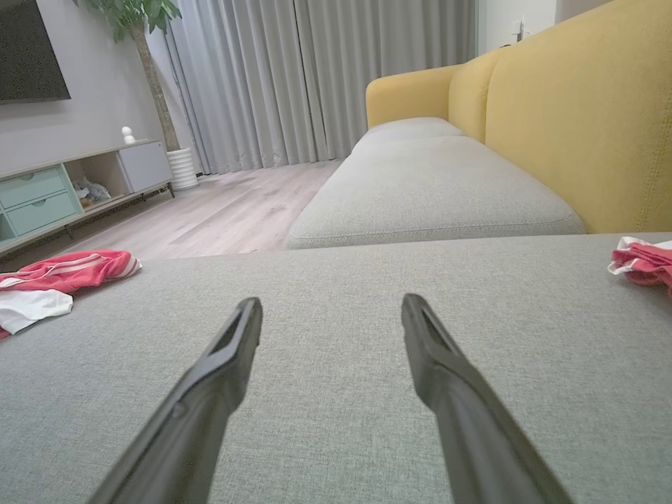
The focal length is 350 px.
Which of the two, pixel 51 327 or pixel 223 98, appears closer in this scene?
pixel 51 327

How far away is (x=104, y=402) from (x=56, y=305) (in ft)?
0.768

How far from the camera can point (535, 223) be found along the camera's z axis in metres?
0.597

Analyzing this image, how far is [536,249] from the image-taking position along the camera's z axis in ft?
1.282

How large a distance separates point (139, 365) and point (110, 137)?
3.202 metres

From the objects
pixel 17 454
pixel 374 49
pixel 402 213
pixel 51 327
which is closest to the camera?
pixel 17 454

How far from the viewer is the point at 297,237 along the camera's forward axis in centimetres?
68.7

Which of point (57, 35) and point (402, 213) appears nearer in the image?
point (402, 213)

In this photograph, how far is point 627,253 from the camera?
0.293 metres

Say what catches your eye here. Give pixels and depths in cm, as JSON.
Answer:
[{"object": "low TV cabinet", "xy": [18, 203], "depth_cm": 180.0}]

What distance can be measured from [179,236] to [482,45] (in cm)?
282.4

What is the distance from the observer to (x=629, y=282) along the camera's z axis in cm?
30.1

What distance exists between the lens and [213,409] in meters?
0.071

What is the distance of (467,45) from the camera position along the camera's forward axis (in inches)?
129.28

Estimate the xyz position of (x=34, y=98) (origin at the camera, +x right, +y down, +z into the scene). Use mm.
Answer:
(-1923, -986, 2167)

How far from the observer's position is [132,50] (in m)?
3.127

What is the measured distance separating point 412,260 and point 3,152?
8.960 feet

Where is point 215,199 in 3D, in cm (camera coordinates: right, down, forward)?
(-96.7, -42.0, 278.3)
